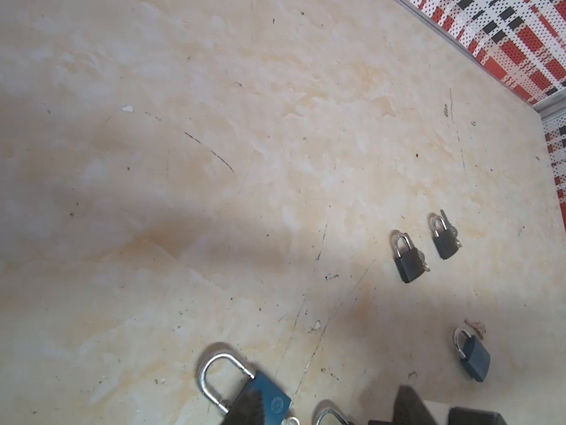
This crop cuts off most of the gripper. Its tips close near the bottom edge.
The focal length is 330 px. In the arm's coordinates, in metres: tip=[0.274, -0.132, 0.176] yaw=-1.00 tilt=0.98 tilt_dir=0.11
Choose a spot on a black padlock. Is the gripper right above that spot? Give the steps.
Black padlock: at (412, 267)
Spot straight below the gripper: (189, 383)
Offset right in the image ≈ 0.222 m
Offset up in the image ≈ 0.103 m
Image right, in the arm's axes = (cos(yaw), sin(yaw)) = (cos(-1.00), sin(-1.00)) = (0.540, -0.841)
Image up, in the arm's axes = (-sin(yaw), cos(yaw)) = (0.841, 0.540)
Move = offset right * image right + offset up * image up = 0.222 * (0.540, -0.841) + 0.103 * (0.841, 0.540) = (0.207, -0.131) m
New position = tip + move = (0.274, -0.132) + (0.207, -0.131) = (0.481, -0.263) m
Distance to move = sqrt(0.207^2 + (-0.131)^2) = 0.245 m
Lined up (within 0.02 m)? 0.245 >= 0.02, so no
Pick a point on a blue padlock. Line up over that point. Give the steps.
Blue padlock: at (476, 359)
Spot straight below the gripper: (189, 383)
Offset right in the image ≈ 0.319 m
Offset up in the image ≈ 0.012 m
Image right, in the arm's axes = (cos(yaw), sin(yaw)) = (cos(-1.00), sin(-1.00)) = (0.540, -0.841)
Image up, in the arm's axes = (-sin(yaw), cos(yaw)) = (0.841, 0.540)
Move = offset right * image right + offset up * image up = 0.319 * (0.540, -0.841) + 0.012 * (0.841, 0.540) = (0.182, -0.262) m
New position = tip + move = (0.274, -0.132) + (0.182, -0.262) = (0.456, -0.394) m
Distance to move = sqrt(0.182^2 + (-0.262)^2) = 0.319 m
Lined up before the move (within 0.02 m)? 0.319 >= 0.02, so no
